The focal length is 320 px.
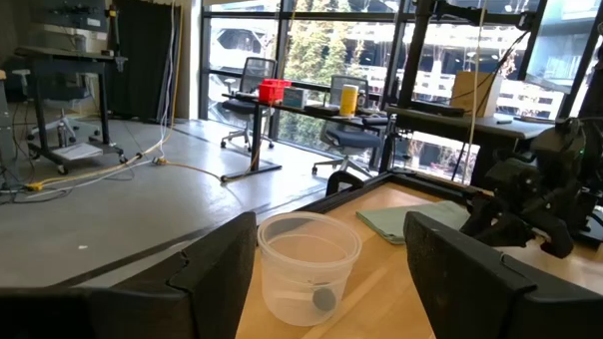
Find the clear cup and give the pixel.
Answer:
(306, 264)

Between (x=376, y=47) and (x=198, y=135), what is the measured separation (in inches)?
98.72

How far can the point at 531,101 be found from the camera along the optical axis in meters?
2.44

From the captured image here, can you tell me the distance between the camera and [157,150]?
3.52m

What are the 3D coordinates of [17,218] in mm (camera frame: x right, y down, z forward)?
(-1723, 300, 1942)

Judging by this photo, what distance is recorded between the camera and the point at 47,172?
2.63m

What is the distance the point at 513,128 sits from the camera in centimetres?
96.8

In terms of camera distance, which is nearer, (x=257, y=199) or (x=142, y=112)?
(x=257, y=199)

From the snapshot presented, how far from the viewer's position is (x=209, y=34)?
4.59m

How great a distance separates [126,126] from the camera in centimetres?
430.2

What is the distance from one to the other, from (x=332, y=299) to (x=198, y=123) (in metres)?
5.00

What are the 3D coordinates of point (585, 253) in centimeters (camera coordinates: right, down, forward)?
(50.8, 15.1, 56.8)

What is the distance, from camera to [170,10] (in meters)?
4.40

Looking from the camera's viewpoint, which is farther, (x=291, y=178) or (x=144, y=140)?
(x=144, y=140)

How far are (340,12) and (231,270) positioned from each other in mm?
3859

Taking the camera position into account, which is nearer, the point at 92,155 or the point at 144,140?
the point at 92,155

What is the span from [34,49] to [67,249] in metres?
1.71

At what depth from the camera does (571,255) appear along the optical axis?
1.815 feet
